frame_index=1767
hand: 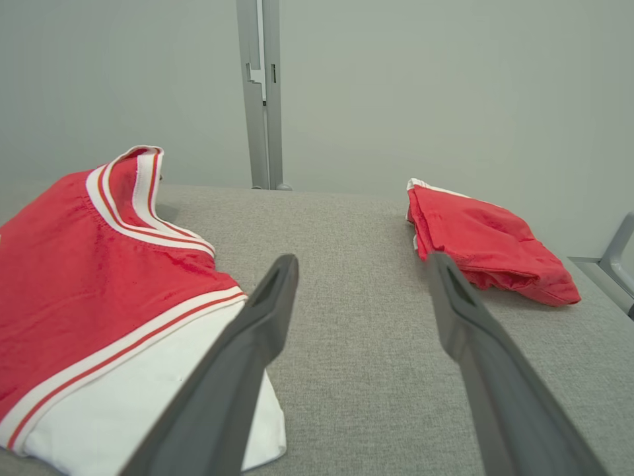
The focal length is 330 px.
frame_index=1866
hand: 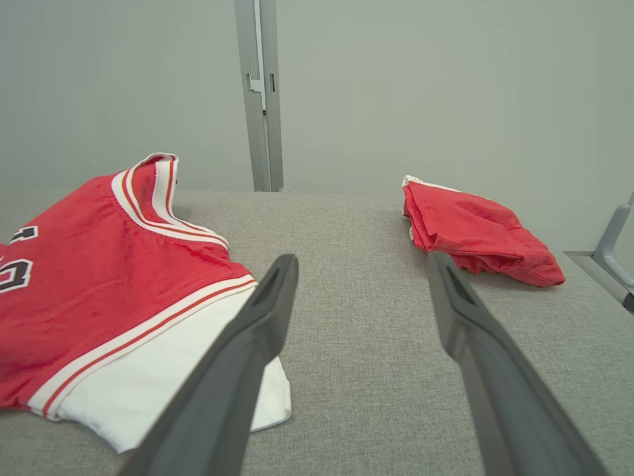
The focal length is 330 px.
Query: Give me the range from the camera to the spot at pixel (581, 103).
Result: 68.8 centimeters
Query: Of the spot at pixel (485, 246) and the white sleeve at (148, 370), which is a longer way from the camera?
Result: the spot at pixel (485, 246)
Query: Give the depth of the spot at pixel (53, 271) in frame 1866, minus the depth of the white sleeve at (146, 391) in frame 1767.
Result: 4.4 centimeters
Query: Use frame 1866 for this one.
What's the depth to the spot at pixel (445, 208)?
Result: 33.7 centimeters
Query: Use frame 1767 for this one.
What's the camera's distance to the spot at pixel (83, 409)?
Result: 18.5 centimeters
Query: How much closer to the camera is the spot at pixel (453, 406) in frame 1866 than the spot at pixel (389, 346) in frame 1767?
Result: 3.1 centimeters
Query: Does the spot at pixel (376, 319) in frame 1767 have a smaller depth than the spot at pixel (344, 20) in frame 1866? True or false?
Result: true
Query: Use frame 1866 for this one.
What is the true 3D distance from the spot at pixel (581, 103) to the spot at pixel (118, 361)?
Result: 96.6 centimeters
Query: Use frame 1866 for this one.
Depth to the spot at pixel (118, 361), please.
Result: 21.9 centimeters
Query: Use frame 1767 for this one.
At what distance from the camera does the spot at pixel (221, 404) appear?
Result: 6.3 centimeters
